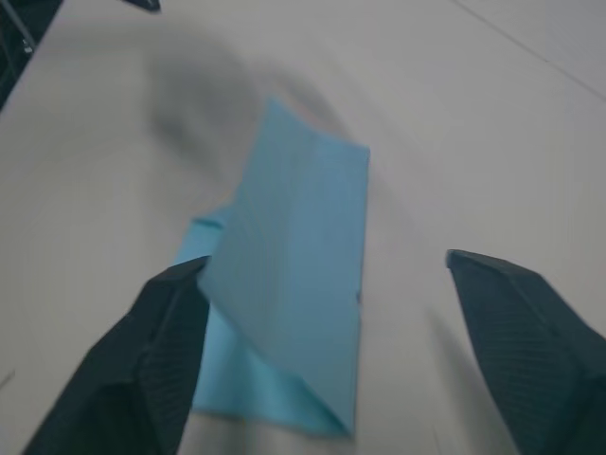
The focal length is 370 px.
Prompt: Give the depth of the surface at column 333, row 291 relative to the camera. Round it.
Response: Approx. 13 cm.

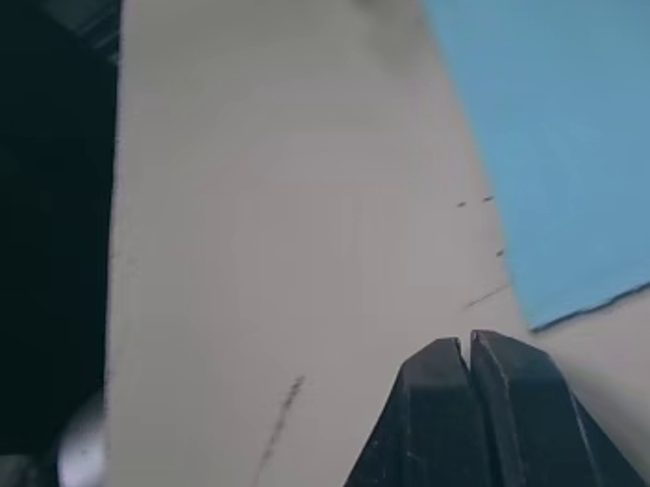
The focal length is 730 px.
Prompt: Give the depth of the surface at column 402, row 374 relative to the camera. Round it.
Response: Approx. 8 cm.

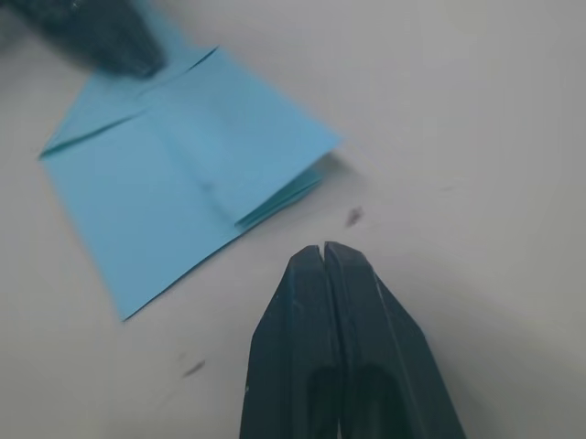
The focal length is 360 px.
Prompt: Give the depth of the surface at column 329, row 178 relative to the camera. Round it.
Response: Approx. 13 cm.

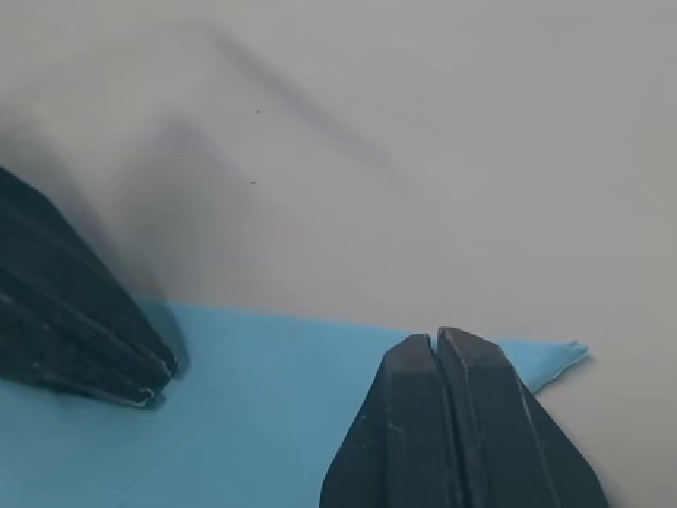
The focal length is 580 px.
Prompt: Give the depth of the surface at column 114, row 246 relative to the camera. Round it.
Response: Approx. 14 cm.

